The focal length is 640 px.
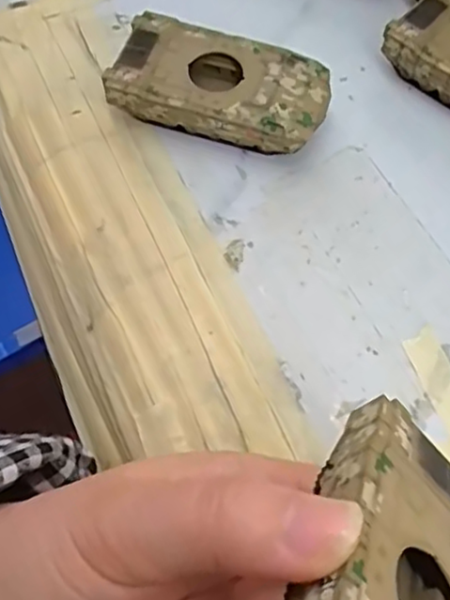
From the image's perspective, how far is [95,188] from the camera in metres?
0.275

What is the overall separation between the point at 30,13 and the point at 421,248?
0.234 metres

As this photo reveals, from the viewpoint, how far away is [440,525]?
0.156 m

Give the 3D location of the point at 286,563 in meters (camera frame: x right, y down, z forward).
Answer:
(0.012, 0.051, 0.130)

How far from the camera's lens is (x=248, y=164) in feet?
0.963

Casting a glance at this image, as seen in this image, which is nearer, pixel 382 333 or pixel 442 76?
pixel 382 333

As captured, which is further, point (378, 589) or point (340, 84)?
point (340, 84)

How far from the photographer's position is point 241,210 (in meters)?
0.284

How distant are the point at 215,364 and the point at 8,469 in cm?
8.2

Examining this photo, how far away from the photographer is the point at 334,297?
26.8 cm

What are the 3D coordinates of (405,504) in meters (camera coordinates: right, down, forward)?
(0.042, 0.047, 0.151)

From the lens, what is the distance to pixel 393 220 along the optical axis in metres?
0.282

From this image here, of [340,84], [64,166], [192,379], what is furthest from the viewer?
[340,84]

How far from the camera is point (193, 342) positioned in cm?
25.0

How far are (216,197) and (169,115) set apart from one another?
0.141ft

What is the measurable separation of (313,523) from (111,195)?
7.04 inches

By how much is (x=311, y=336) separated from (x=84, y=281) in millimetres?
95

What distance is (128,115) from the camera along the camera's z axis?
301 mm

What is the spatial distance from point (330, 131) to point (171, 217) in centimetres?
8.9

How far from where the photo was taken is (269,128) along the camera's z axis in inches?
10.77

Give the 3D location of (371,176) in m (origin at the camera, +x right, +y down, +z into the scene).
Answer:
(0.068, -0.057, 0.292)

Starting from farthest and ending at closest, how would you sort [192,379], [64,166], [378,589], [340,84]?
[340,84] → [64,166] → [192,379] → [378,589]

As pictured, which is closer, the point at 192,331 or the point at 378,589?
the point at 378,589
